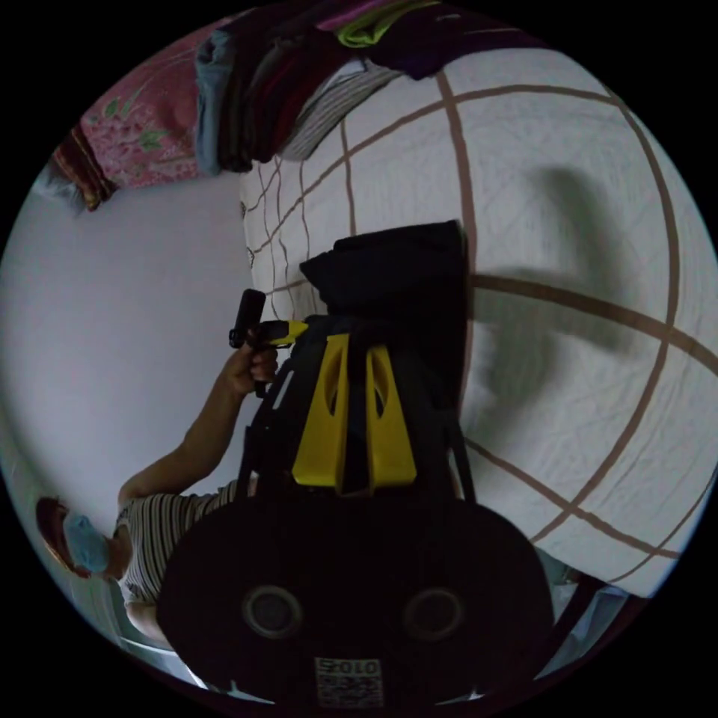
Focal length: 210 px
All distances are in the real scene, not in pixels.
distance pixel (526, 331) to pixel (440, 203)	6.6 inches
pixel (526, 331) camera range	6.5 inches
3D distance between pixel (496, 271) and pixel (503, 271)	0.3 inches
camera-to-pixel (229, 275) distance	34.4 inches
greater camera distance (pixel (503, 271), pixel (295, 259))	pixel (295, 259)
